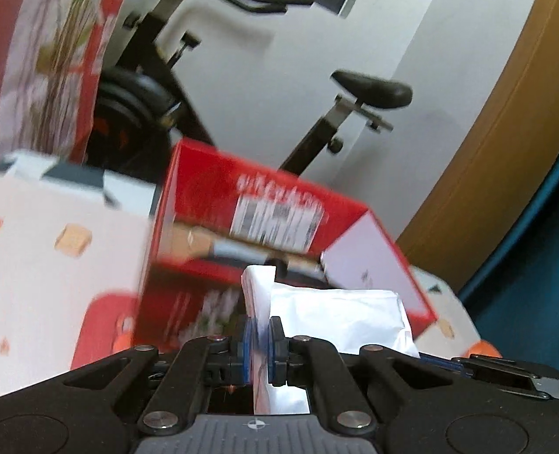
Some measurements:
Q: Can you estimate how far pixel (139, 324) is from pixel (253, 119)?
Options: 56.1 centimetres | 104.2 centimetres
A: 104.2 centimetres
Q: What is the distance between the camera and pixel (261, 63)?
Options: 107.2 centimetres | 68.0 centimetres
A: 107.2 centimetres
Q: If you measured from the camera, would pixel (531, 181) or pixel (253, 119) be closer?
Options: pixel (531, 181) | pixel (253, 119)
A: pixel (531, 181)
Q: Compute the depth of pixel (177, 28) in camera coordinates.
Options: 95.4 centimetres | 167.7 centimetres
A: 95.4 centimetres
Q: In terms of distance to the camera, which is greater: pixel (139, 324) or pixel (290, 64)?
Options: pixel (139, 324) | pixel (290, 64)
A: pixel (290, 64)
Q: the depth at pixel (196, 247)?
Options: 43.5 centimetres | 85.0 centimetres | 166.0 centimetres | 22.3 centimetres
A: 43.5 centimetres
